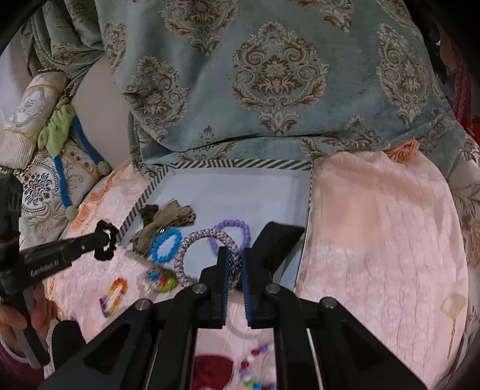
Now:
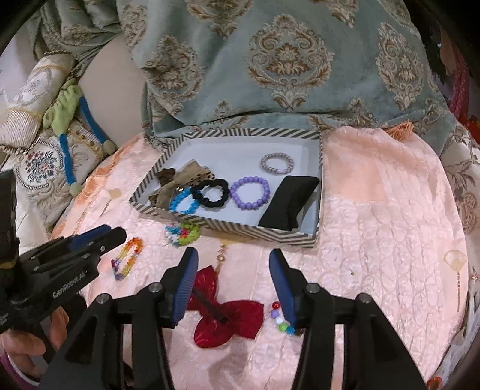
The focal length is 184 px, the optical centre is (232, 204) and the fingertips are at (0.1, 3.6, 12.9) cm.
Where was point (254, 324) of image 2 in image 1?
[223, 379]
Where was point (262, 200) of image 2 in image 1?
[241, 249]
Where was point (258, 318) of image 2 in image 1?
[226, 374]
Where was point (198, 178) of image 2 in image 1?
[178, 219]
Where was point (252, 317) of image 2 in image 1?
[221, 373]
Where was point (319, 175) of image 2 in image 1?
[305, 221]
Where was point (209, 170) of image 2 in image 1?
[191, 209]
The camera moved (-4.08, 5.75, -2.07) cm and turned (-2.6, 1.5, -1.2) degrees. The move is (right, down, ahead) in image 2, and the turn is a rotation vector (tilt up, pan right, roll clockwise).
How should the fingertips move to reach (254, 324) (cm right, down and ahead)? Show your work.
Same point in image 1: (223, 379)
Lens distortion: too large to triangulate
Depth by eye ≈ 15.8 cm
Right of the camera ≈ 2.3 cm
Down from the camera ≈ 12.2 cm
From the fingertips = (right, down, depth) - fingertips = (2.3, 12.2, 15.8) - (0.1, 3.6, 12.9) = (2.2, 8.6, 2.9) cm
Would closing now pinch that exact spot? no
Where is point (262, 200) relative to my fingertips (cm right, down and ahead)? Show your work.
Same point in image 1: (241, 249)
Lens distortion: small
Corrected for the turn = (241, 249) rotated by (2.6, -1.5, 1.2) degrees = (235, 240)
Shift in y = 240 - 200 = 40 px
Pixels from centre = 240 - 204 = 36 px
Depth = (focal length · move down - pixels from centre · move ahead) / shift = (184 · 5.75 - 36 · (-2.07)) / 40 = (1058 - (-74.52)) / 40 = 1132.52 / 40 = 28.3 cm
Right of the camera = (x - centre x) · depth / focal length = (262 - 232) · 28.3 / 184 = 4.6 cm
Down from the camera = (y - centre y) · depth / focal length = (200 - 204) · 28.3 / 184 = -0.6 cm
From the fingertips = (right, down, depth) - fingertips = (4.6, -0.6, 28.3) - (0.1, 3.6, 12.9) = (4.5, -4.2, 15.4) cm
Would closing now pinch that exact spot? no
